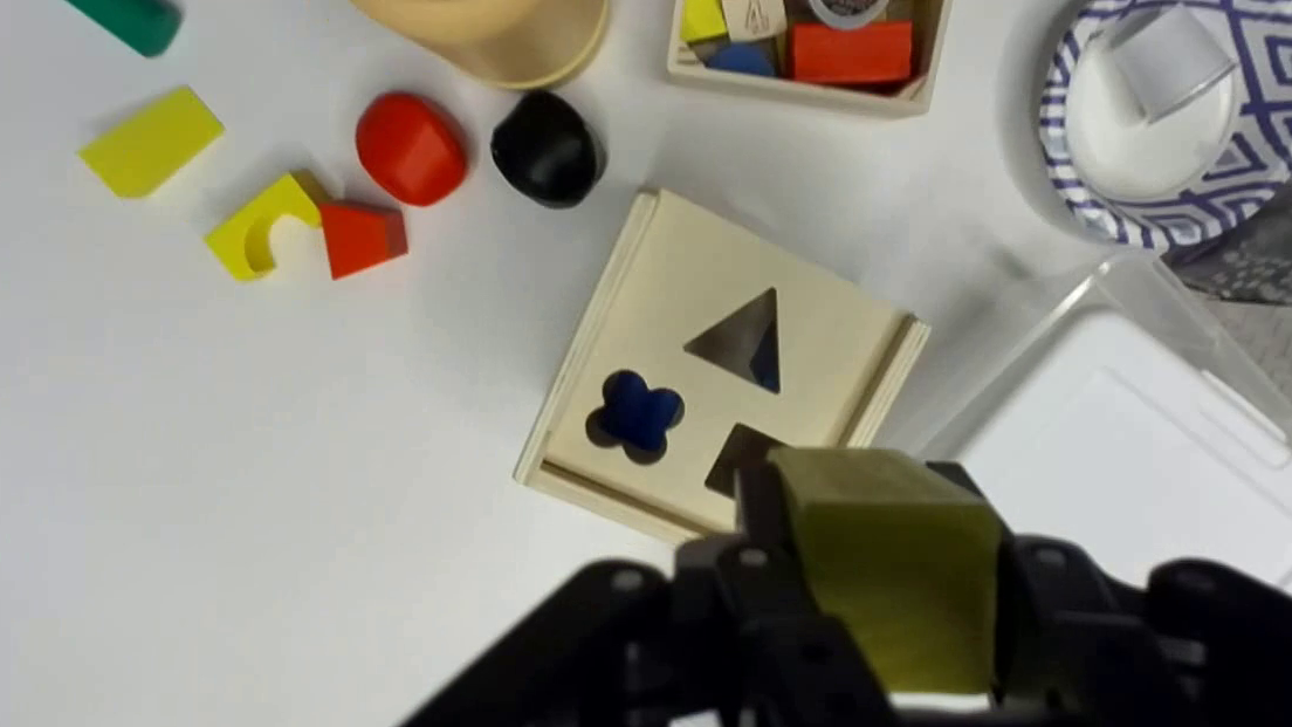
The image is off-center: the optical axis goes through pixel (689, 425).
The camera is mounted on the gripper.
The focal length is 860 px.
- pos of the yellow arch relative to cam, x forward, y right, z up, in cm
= (46.1, -22.9, 10.8)
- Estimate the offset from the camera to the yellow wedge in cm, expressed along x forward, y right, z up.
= (45.5, -28.5, 15.0)
